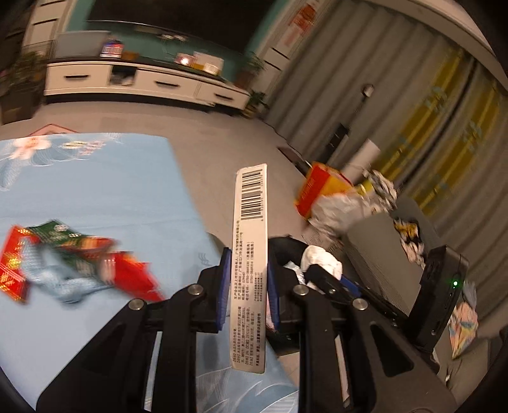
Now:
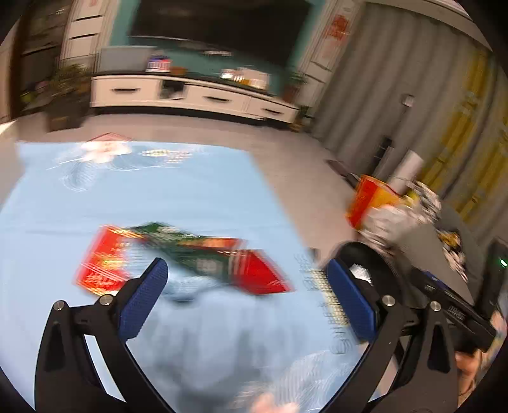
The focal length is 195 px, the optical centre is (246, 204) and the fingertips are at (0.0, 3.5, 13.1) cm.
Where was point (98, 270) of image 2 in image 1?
[7, 270]
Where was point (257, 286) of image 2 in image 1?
[130, 289]
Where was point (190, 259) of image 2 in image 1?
[71, 260]
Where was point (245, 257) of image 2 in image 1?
[114, 260]
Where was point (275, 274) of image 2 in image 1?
[144, 279]
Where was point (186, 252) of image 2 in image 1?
[67, 253]
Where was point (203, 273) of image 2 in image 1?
[83, 274]
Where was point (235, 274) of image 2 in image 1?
[107, 277]
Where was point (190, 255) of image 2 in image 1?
[69, 256]
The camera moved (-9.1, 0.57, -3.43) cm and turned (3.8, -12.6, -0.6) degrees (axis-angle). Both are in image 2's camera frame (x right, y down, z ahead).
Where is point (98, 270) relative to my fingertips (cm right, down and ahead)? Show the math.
Match in image 1: (7, 270)
Lens distortion: too large to triangulate
Depth by eye ≈ 16.2 cm
Right of the camera ≈ -16.5 cm
Down from the camera ≈ 7.4 cm
From the fingertips = (right, down, depth) - fingertips = (-16.5, 7.4, 16.2) - (0.0, 3.5, 13.1) = (-16.5, 3.9, 3.1) cm
Between the fingers? no
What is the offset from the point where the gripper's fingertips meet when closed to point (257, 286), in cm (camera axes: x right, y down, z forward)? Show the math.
Match in image 1: (130, 289)
Lens distortion: too large to triangulate
Depth by eye ≈ 20.5 cm
Right of the camera ≈ 1.2 cm
Down from the camera ≈ 9.2 cm
From the fingertips = (right, down, depth) - fingertips = (1.2, 9.2, 20.5) - (0.0, 3.5, 13.1) = (1.2, 5.7, 7.4) cm
Between the fingers? no
